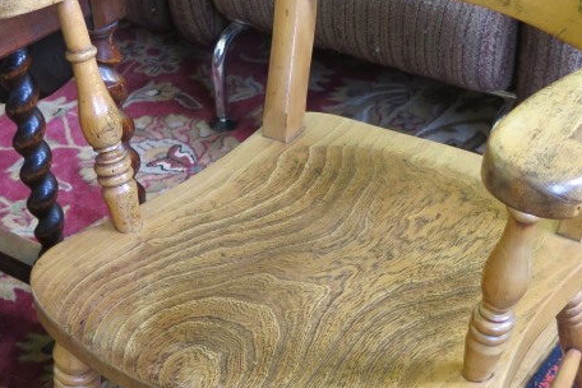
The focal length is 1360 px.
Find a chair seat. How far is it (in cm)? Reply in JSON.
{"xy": [304, 303], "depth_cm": 131.0}
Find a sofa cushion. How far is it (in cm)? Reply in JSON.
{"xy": [402, 15], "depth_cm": 218.4}
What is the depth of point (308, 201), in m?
1.462
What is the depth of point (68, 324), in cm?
127.3
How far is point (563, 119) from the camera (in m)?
1.042
